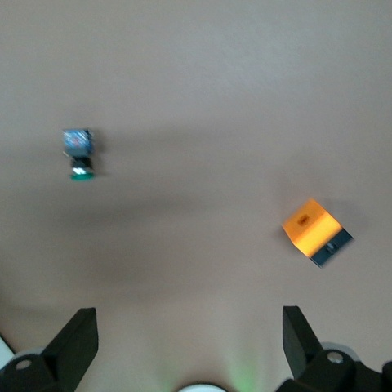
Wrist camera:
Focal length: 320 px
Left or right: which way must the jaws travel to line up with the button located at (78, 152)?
left
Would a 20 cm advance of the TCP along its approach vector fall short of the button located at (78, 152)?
yes
